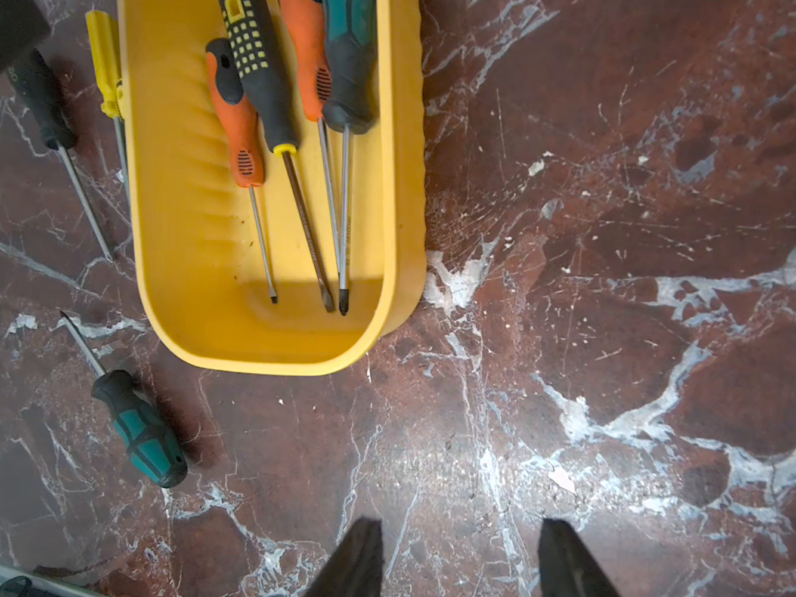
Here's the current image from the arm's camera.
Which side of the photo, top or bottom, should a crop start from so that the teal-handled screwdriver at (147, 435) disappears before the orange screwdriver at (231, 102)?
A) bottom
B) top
A
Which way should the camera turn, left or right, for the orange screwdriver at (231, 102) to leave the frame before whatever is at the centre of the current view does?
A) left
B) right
B
